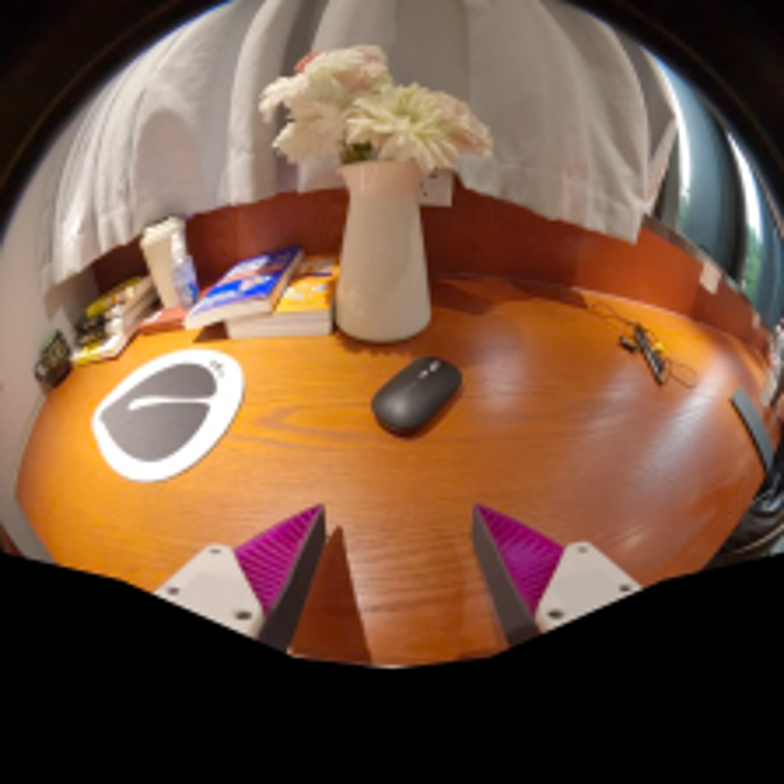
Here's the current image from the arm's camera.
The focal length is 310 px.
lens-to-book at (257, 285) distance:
38.5cm
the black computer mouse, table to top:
2.8cm
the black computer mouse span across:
4.7cm
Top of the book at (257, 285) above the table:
6.3cm
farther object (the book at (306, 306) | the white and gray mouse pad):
the book
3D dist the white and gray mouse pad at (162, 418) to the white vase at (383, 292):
29.9cm
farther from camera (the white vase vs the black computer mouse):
the white vase
